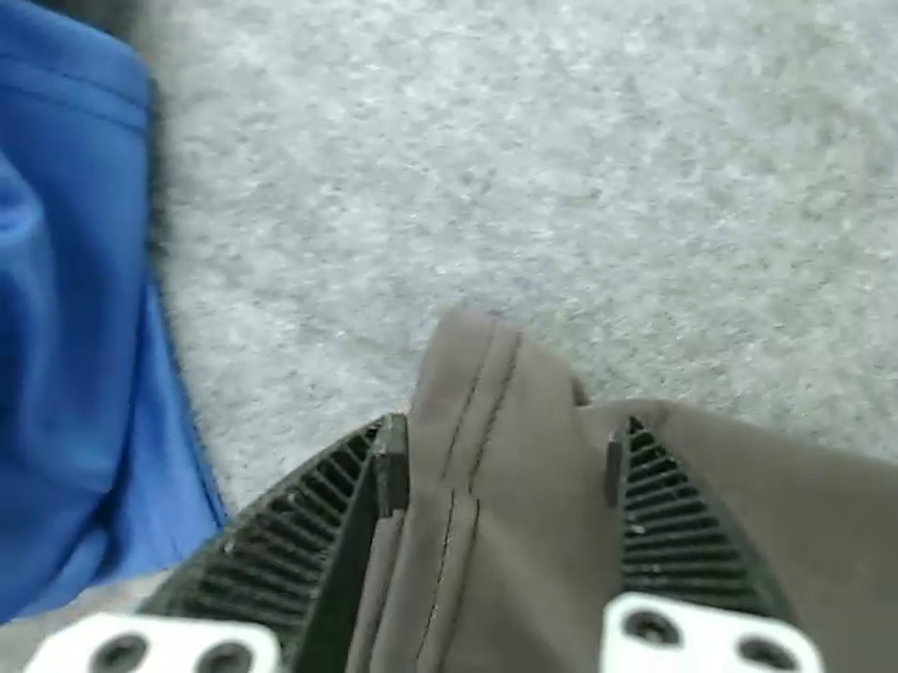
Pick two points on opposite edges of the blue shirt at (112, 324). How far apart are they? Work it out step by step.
True size ≈ 13.1 cm
Edges: (112, 38), (112, 579)
Apparent size = 579 - 38 = 541 px
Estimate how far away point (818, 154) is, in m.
0.158
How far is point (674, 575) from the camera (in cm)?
8.6
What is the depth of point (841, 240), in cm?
16.0
